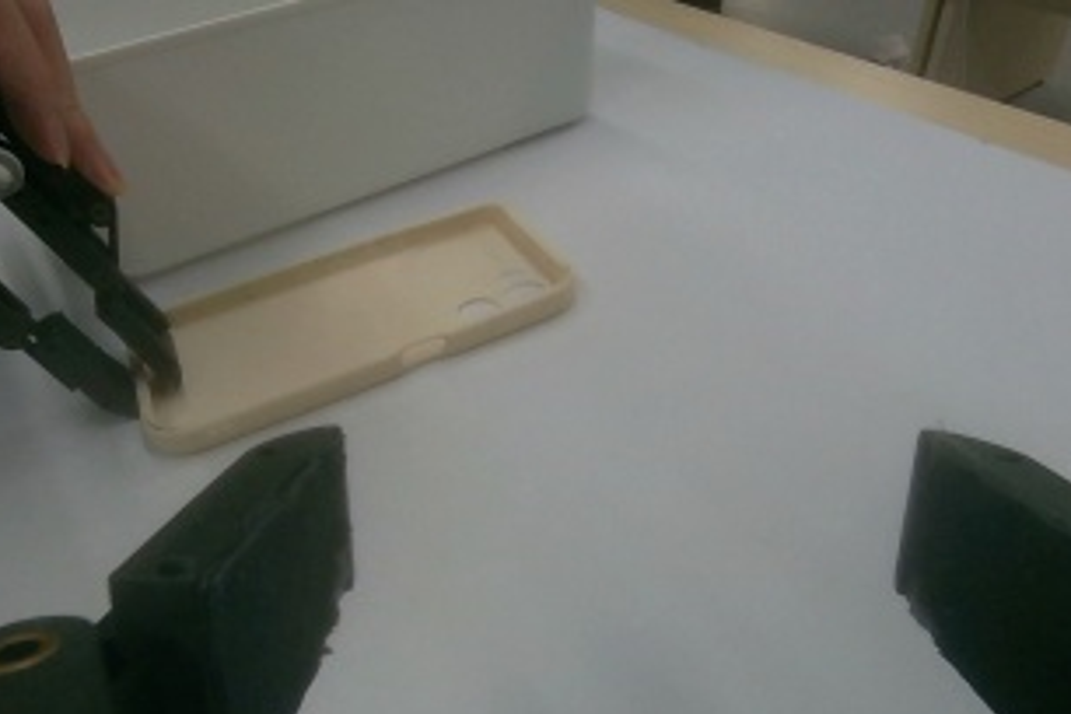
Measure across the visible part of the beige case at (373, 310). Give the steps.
Actual size ≈ 16.5 cm
Edge pixels: (142, 396), (539, 249)
Apparent size = √((539 − 142)² + (396 − 249)²) = 423 px
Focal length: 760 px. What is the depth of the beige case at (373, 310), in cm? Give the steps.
Distance from the camera = focal length × actual size / apparent size = 760 × 16.5 / 423 = 29.6 cm
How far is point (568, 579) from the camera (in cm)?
21.5
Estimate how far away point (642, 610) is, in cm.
20.6
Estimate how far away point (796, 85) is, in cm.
43.9
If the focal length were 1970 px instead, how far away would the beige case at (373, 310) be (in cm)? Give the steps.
Distance from the camera = focal length × actual size / apparent size = 1970 × 16.5 / 423 = 76.8 cm
